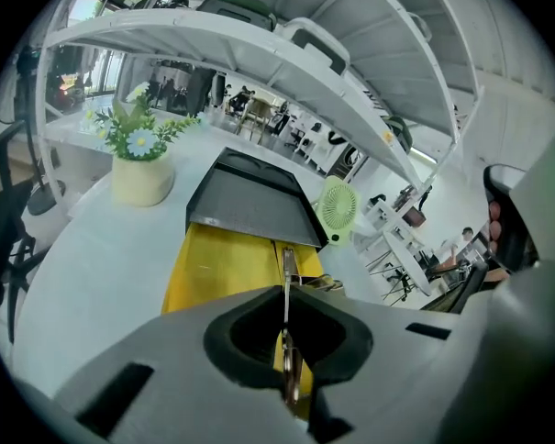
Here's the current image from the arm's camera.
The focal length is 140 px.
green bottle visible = Nope.
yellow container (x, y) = x=216, y=270
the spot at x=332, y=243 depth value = 34.9 cm.
